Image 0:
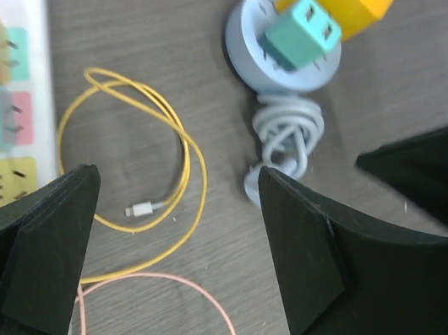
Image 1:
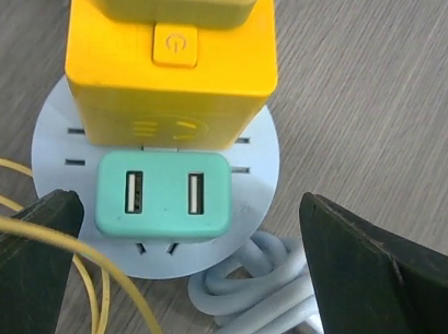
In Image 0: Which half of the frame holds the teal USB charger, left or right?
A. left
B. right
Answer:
B.
